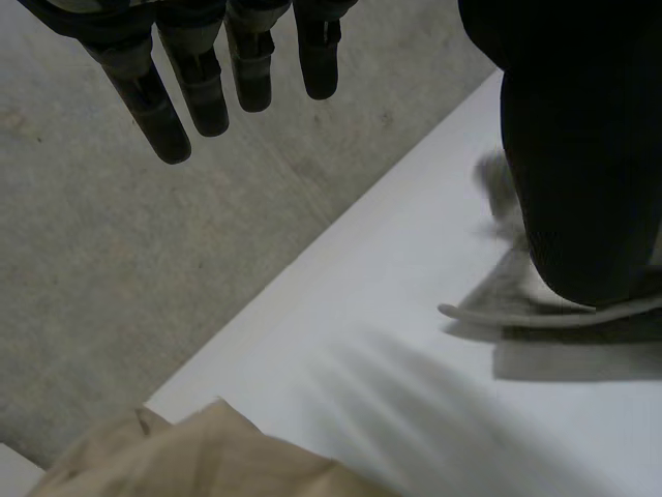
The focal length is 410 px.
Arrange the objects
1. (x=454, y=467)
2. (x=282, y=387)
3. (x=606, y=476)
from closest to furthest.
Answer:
(x=606, y=476) → (x=454, y=467) → (x=282, y=387)

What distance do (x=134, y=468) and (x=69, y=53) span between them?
0.56 metres

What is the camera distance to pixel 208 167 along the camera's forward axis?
636 mm

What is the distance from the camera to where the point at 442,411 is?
0.25m

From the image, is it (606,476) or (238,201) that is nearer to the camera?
(606,476)

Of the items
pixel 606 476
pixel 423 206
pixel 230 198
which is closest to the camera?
pixel 606 476

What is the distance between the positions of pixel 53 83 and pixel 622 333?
687mm

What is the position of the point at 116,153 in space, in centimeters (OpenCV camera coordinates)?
(-31.3, -14.3, 58.6)

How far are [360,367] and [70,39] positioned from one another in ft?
1.92

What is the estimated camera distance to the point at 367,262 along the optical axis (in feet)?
1.59

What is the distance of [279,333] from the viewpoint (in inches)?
19.11

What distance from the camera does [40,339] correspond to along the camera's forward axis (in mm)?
572

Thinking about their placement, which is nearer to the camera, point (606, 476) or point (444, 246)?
point (606, 476)

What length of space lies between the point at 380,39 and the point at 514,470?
0.72 metres

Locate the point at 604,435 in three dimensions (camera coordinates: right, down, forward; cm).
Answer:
(12.3, 8.3, 18.2)

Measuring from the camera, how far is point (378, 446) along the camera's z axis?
256 mm

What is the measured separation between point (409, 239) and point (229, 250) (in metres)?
0.32

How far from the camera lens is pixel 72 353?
58.9 centimetres

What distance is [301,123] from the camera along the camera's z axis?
68.7cm

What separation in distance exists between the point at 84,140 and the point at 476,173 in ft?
1.75

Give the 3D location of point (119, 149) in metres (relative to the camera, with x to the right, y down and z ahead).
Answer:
(-0.309, -0.149, 0.586)

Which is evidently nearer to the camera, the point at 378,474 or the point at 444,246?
the point at 378,474

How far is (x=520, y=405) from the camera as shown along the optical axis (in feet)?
0.72
